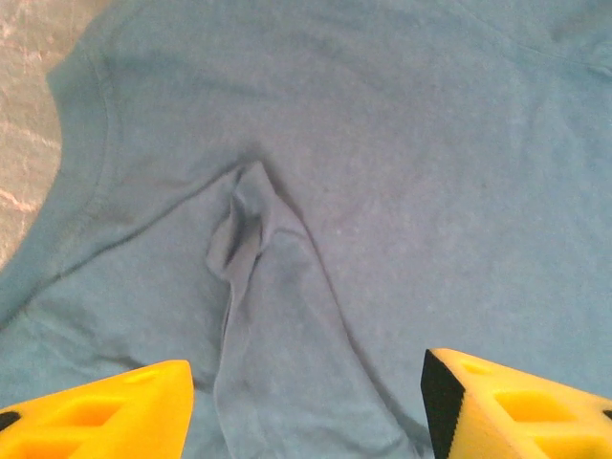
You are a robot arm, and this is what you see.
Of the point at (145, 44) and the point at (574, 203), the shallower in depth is the point at (145, 44).
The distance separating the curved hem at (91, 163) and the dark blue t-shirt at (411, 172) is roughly 16.3 centimeters.
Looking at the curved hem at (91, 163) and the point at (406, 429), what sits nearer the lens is the curved hem at (91, 163).
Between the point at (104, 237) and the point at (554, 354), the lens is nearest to the point at (104, 237).
